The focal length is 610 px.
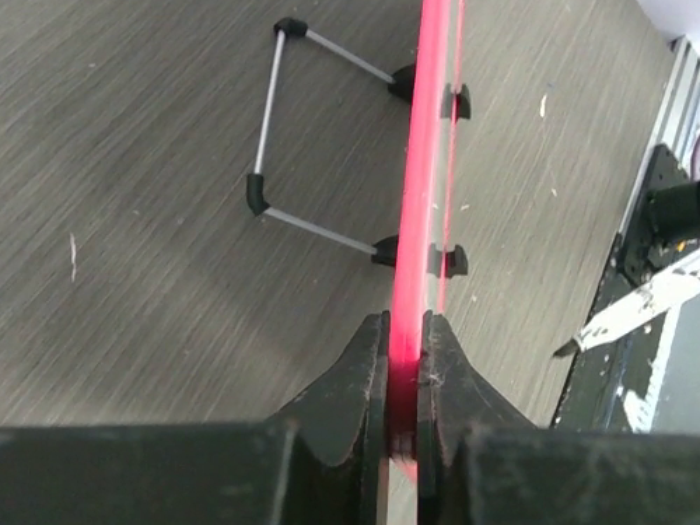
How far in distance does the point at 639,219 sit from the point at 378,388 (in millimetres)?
624

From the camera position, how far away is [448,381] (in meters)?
0.10

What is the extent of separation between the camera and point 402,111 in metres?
0.48

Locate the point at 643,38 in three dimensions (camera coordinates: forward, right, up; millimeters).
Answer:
(724, 370, 283)

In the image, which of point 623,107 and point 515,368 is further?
point 623,107

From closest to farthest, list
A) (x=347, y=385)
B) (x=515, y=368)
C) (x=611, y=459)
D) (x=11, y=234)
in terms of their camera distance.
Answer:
(x=611, y=459) < (x=347, y=385) < (x=11, y=234) < (x=515, y=368)

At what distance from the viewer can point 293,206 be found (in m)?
0.41

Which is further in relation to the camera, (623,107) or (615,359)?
(623,107)

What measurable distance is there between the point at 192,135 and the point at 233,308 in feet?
0.36

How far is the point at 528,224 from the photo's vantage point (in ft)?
1.78

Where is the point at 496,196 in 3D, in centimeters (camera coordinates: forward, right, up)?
(52.5, 13.0, 5.8)

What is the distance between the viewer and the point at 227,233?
385mm

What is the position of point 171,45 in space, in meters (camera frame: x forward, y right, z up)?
(0.387, -0.110, 0.136)

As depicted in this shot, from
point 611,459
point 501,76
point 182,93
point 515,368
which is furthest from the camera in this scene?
point 501,76

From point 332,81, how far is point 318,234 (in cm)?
11.8

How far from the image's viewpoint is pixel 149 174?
366 mm

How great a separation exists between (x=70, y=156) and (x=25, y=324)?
0.306ft

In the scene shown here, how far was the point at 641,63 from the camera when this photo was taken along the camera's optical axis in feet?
2.33

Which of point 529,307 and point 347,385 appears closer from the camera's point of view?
point 347,385

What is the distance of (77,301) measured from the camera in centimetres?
33.4

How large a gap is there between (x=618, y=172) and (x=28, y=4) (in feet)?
1.83

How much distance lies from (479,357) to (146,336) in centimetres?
25.7

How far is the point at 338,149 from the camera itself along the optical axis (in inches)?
17.39
